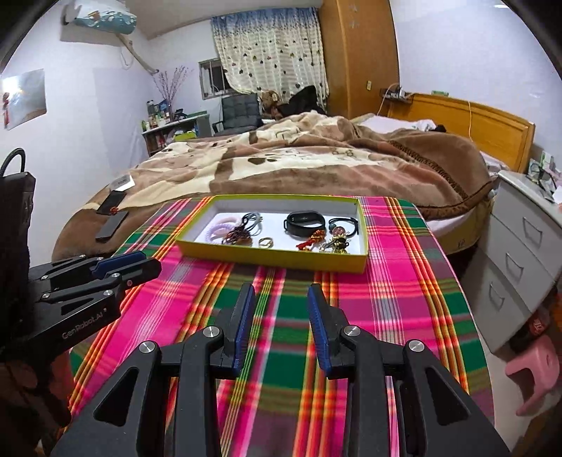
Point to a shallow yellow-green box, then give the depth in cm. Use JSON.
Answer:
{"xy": [270, 258], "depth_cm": 28.2}

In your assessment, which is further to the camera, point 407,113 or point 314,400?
point 407,113

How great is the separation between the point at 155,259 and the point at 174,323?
0.337 feet

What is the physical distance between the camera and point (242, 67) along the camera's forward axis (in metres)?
1.986

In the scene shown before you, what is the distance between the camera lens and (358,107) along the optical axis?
1.627 meters

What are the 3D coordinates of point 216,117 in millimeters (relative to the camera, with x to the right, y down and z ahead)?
(-785, -1480, 2336)

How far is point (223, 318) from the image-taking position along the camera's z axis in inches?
3.53

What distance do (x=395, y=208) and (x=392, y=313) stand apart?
25.2 cm

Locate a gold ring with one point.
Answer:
(266, 241)

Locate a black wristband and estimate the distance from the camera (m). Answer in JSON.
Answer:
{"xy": [305, 221], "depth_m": 0.364}

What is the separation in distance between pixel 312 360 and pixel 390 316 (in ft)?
0.329

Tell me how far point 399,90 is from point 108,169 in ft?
8.955

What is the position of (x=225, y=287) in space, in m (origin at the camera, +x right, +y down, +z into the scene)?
(-0.069, 0.066, 0.268)

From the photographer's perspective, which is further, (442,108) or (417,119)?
(417,119)

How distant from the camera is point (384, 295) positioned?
0.760 feet

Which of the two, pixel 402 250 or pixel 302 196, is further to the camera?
pixel 302 196

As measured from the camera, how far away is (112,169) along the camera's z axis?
1527 millimetres

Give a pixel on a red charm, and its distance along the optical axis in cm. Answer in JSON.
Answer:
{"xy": [310, 242], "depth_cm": 30.9}

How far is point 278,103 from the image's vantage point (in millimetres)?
2159

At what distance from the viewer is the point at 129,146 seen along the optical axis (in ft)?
5.750

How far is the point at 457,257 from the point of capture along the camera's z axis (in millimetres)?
640

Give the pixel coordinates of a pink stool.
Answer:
(533, 369)
